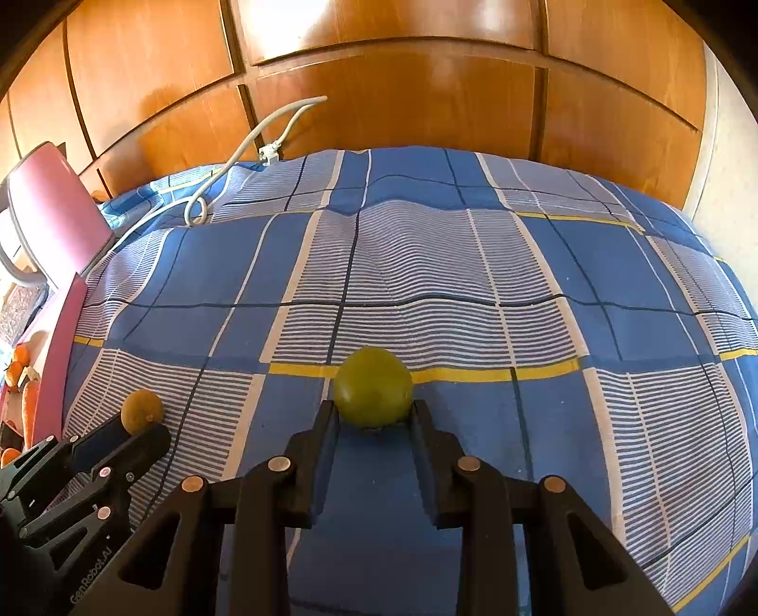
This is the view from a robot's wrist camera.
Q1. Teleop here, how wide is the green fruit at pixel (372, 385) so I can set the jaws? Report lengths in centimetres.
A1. 3.2 centimetres

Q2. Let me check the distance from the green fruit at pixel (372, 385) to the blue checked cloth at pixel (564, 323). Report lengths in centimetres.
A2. 11.3 centimetres

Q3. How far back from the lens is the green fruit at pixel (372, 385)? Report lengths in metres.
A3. 0.109 metres

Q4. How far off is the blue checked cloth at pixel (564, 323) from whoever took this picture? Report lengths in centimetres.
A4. 13.7 centimetres

